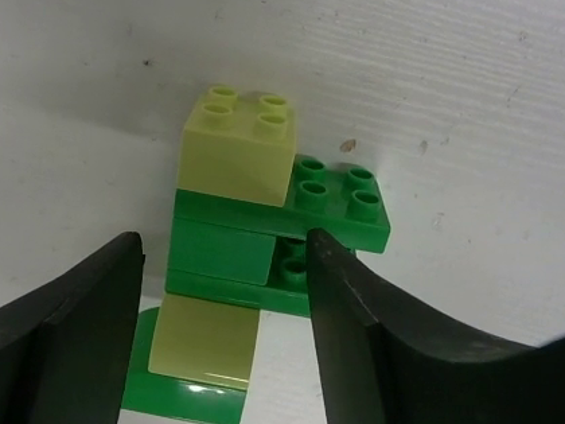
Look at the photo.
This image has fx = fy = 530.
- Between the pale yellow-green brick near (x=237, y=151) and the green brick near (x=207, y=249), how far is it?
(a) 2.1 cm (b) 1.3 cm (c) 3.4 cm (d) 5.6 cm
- c
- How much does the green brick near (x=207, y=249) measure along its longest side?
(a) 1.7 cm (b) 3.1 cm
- b
